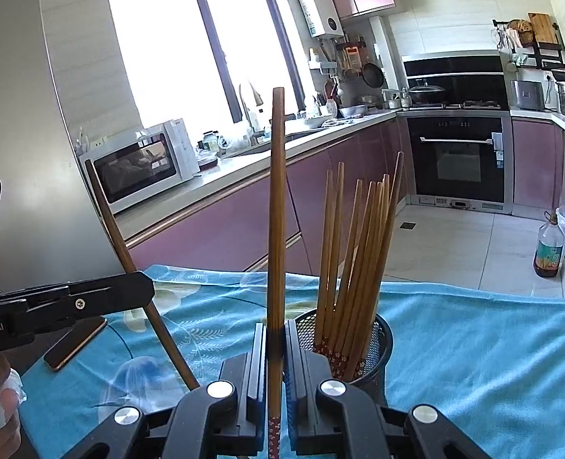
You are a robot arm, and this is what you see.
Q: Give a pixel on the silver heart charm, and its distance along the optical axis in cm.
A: I can't answer that: there isn't a silver heart charm in the photo.
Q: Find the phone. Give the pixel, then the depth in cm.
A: [76, 343], 41.7 cm
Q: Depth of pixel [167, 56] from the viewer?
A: roughly 143.6 cm
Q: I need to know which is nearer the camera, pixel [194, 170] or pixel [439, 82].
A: pixel [194, 170]
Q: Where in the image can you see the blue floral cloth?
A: [514, 360]
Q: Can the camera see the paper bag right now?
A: nope
